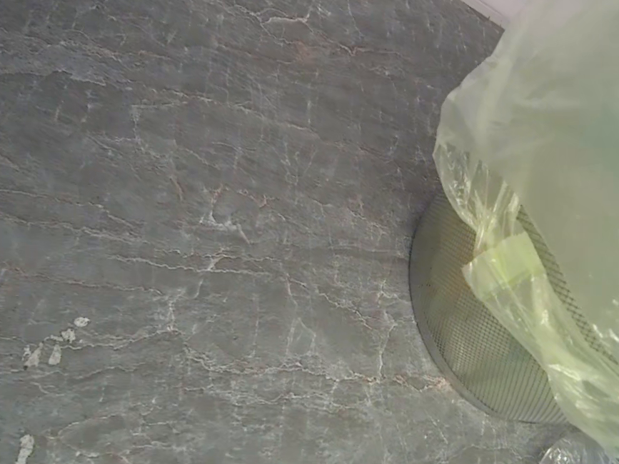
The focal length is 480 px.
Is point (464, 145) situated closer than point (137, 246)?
Yes

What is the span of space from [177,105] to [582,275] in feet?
1.02

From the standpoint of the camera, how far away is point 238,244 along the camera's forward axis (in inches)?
14.17

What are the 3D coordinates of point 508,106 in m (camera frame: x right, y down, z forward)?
(0.080, -0.047, 0.182)

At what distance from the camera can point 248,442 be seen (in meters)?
0.32

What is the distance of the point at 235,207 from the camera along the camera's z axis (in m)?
0.37

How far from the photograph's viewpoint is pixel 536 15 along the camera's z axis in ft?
0.64

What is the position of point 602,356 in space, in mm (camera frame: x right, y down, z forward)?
(136, 54, 200)

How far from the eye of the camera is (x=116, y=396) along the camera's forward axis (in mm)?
314

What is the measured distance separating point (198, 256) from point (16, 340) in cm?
10.7

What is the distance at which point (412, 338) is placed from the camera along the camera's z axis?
37.0 cm

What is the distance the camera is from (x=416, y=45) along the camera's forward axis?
0.46 meters

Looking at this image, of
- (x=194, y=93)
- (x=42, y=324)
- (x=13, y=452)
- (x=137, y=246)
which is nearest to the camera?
(x=13, y=452)

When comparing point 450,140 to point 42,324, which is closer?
point 450,140

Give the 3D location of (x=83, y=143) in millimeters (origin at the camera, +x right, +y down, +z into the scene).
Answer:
(-143, -54, 357)

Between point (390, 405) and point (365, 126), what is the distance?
8.54 inches

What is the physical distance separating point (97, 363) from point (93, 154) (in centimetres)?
12.8

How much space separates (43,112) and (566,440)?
448mm

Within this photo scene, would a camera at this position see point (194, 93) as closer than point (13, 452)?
No

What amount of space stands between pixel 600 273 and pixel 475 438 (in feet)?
0.83

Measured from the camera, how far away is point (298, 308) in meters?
0.36

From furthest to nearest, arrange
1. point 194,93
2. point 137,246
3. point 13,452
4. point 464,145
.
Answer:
point 194,93 → point 137,246 → point 13,452 → point 464,145

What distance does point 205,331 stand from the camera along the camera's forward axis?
0.34 m
